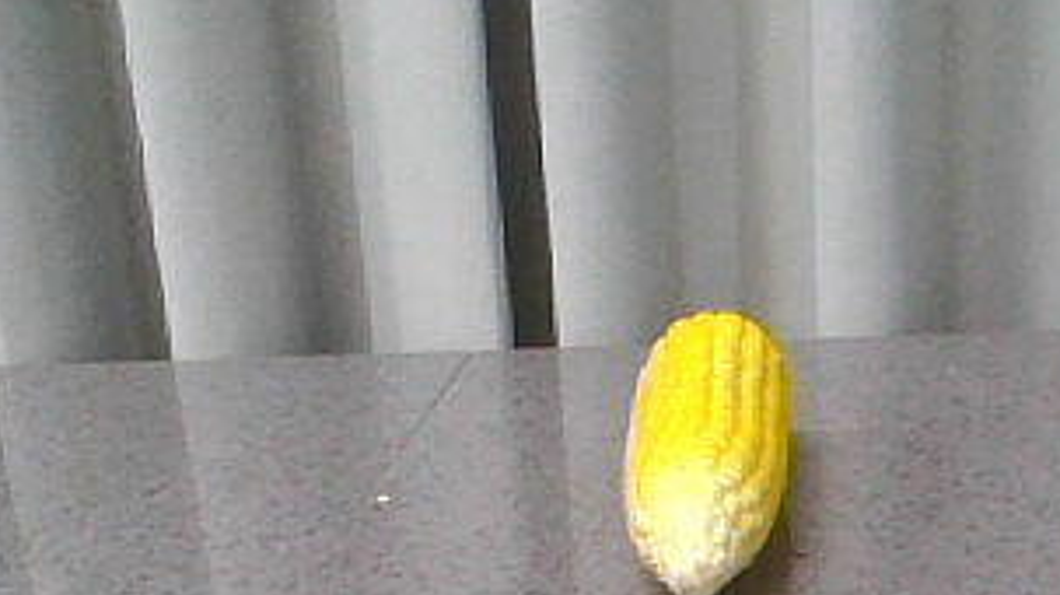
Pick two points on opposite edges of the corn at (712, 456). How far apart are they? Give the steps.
Actual size: about 4.8 cm
Opposite edges: (627, 456), (792, 456)
Size in the image = 792 - 627 = 165 px
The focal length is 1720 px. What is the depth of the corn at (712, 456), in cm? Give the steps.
Distance = focal length * actual size / size in the image = 1720 * 4.8 / 165 = 50.0 cm
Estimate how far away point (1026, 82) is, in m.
0.712
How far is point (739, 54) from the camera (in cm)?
72.3
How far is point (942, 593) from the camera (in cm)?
46.0
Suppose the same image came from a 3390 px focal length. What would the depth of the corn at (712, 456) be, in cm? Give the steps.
Distance = focal length * actual size / size in the image = 3390 * 4.8 / 165 = 98.6 cm
